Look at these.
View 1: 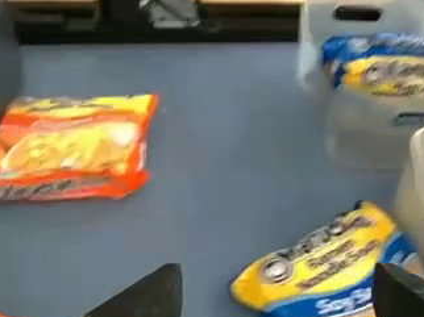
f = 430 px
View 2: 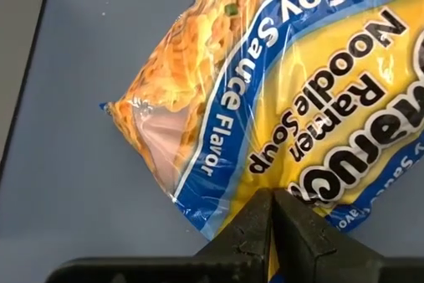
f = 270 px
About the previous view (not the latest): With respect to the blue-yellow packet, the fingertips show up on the left side of the frame.
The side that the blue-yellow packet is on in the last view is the right.
